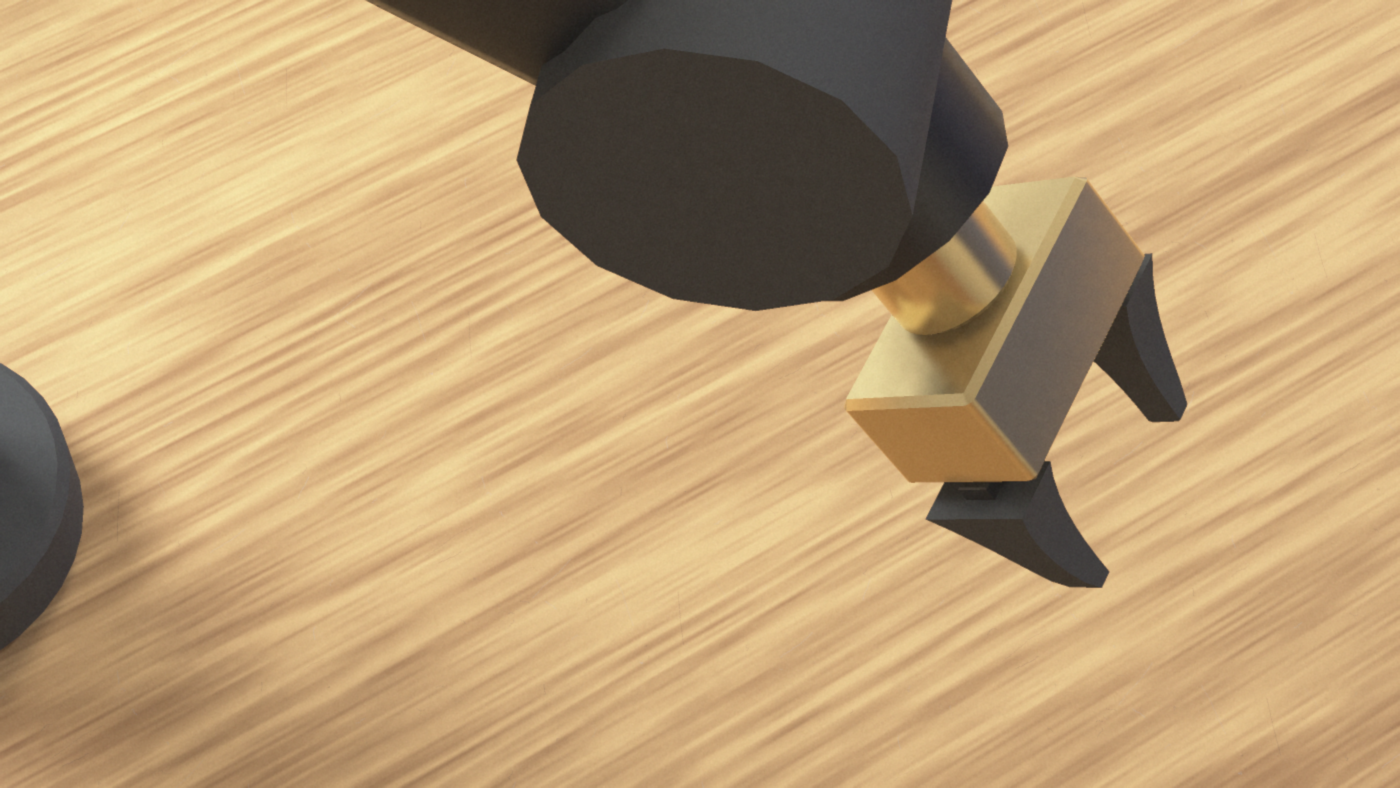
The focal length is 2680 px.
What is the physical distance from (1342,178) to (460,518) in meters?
0.41

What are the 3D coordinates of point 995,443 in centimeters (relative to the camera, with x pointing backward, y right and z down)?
(-77.9, 8.6, 1.4)

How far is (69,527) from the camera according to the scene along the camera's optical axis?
1020 millimetres

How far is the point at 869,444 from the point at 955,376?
0.29 metres

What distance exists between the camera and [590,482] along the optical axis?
41.53 inches

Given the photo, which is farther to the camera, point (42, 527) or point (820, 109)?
point (42, 527)

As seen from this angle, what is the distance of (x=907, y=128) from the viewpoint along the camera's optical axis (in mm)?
704

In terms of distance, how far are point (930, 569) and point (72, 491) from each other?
0.33 metres

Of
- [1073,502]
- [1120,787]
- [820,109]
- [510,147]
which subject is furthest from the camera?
[510,147]

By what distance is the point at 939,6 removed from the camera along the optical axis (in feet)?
2.42

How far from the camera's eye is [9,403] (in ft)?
3.39

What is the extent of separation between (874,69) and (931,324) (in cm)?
11.7

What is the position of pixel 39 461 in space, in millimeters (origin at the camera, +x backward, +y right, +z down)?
(-1019, -251, 26)

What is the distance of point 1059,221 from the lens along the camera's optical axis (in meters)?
0.80

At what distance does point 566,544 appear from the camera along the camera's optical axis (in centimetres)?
103.8

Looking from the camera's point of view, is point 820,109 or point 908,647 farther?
point 908,647

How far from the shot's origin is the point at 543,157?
2.364ft

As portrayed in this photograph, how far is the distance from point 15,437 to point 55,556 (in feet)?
0.17

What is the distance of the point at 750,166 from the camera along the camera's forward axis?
707mm

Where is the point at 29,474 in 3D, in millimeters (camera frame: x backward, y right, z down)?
(-1016, -254, 31)

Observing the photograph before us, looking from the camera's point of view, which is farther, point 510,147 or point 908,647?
point 510,147

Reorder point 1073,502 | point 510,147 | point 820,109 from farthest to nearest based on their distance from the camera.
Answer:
point 510,147
point 1073,502
point 820,109

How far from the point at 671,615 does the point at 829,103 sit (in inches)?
14.85
